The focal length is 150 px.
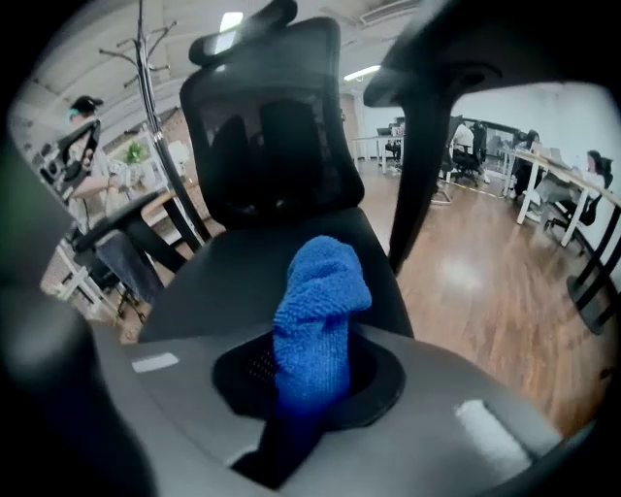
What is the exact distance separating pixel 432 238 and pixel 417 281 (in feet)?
1.614

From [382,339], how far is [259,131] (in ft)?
1.330

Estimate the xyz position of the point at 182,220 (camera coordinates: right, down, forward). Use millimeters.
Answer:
(-919, -180, 834)

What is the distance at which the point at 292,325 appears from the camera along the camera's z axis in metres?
0.065

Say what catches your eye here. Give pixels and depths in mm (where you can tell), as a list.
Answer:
- black padded chair seat (246, 278): 249 mm
- black mesh backrest (267, 146)
- dark armrest post (418, 165)
- blue terry cloth (320, 291)

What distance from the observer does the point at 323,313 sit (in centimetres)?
6.4

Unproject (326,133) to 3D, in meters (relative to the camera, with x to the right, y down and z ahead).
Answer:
(0.031, -0.247, 0.275)

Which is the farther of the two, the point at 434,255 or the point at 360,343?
the point at 434,255

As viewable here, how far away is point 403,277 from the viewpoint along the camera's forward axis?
0.777 meters

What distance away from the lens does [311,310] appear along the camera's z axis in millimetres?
65

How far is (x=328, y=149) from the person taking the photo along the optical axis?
0.971ft

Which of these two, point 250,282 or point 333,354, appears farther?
point 250,282

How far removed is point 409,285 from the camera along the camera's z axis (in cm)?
72.4

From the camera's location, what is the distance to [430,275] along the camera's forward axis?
0.740 meters

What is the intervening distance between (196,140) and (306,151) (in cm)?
31.2

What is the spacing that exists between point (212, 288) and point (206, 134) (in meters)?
0.387

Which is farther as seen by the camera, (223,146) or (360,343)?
(223,146)

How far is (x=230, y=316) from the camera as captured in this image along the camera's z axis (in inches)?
7.41
